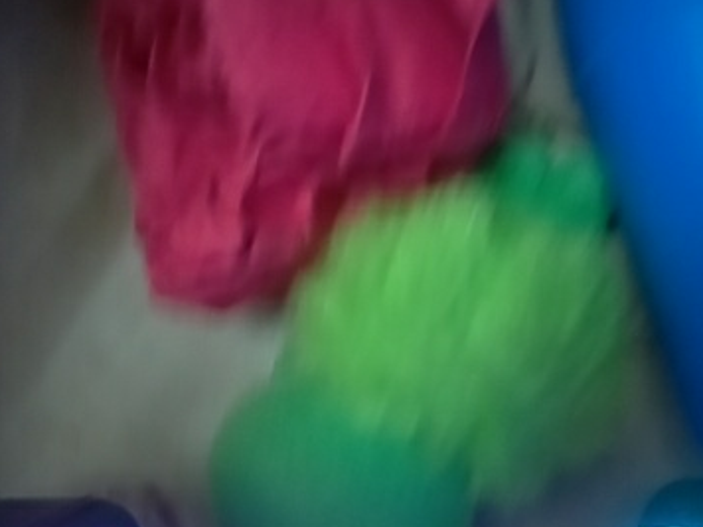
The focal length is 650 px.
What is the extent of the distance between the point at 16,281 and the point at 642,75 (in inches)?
3.91

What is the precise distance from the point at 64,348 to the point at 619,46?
98mm

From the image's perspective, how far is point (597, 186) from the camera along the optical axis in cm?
9.2

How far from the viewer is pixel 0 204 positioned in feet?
0.34

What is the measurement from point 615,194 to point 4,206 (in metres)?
0.09

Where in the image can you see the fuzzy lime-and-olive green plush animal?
(411, 403)

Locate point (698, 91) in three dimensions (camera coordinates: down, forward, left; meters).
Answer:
(-0.021, 0.076, -0.041)

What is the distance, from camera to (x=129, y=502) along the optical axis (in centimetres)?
10.8

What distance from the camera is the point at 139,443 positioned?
109 mm

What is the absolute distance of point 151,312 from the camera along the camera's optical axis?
111 mm

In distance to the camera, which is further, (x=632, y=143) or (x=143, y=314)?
(x=143, y=314)

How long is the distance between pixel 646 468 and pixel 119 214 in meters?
0.10

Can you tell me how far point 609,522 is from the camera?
0.311 ft

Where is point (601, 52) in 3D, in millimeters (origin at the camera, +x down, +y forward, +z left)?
(-28, 85, -32)

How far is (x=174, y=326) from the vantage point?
0.361 ft

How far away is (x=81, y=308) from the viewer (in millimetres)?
112

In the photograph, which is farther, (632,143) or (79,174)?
(79,174)
